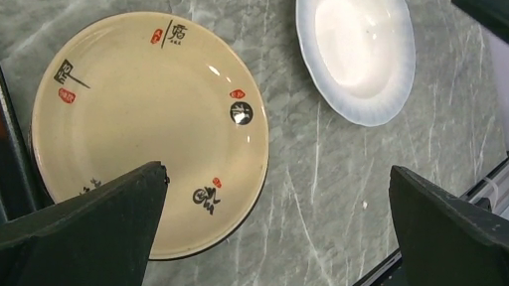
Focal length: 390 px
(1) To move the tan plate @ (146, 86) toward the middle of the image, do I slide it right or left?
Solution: Right.
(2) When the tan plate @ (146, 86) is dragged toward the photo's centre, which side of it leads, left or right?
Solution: Right.
